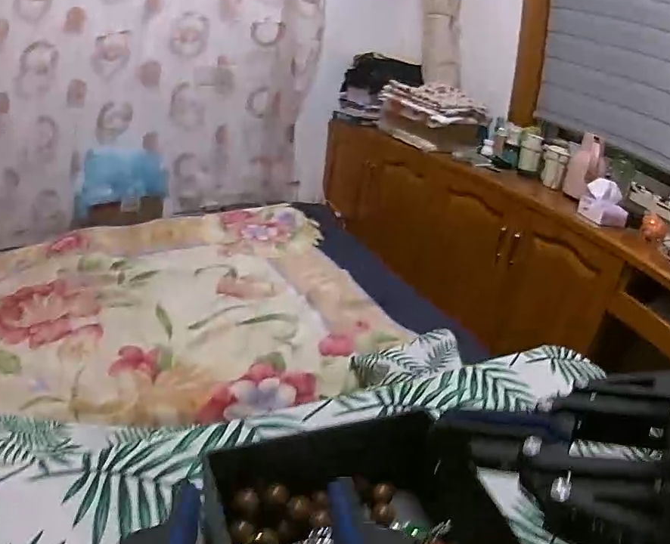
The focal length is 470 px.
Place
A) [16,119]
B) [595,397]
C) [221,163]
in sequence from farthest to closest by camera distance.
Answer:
[221,163] → [16,119] → [595,397]

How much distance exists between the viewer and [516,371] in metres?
0.395

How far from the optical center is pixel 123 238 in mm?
1189

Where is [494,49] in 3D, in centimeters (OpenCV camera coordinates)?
(71.5, -100.2, 179.9)

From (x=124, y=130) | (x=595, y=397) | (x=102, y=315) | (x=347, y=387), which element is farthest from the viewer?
(x=124, y=130)

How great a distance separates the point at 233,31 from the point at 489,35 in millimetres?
1085

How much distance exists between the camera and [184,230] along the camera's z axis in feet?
4.190

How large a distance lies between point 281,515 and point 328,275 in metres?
0.955

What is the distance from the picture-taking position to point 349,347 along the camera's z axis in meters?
0.875

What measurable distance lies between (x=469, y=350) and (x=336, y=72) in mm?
1665

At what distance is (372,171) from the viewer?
199.6 centimetres

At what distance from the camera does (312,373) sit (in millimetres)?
772

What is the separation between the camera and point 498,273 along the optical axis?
1.471 m

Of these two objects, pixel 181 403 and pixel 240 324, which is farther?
pixel 240 324

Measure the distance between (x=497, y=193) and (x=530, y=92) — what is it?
65.9cm

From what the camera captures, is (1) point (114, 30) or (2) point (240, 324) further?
(1) point (114, 30)

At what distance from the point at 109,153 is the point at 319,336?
138.0 cm

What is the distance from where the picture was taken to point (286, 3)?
5.978 ft

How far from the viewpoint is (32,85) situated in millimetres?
1442

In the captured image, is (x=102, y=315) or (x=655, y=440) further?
(x=102, y=315)

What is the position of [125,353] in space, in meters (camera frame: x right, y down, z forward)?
(-0.374, 0.136, 0.763)

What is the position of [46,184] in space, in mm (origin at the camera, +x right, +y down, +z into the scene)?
(-1144, -418, 1628)

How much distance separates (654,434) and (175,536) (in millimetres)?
188
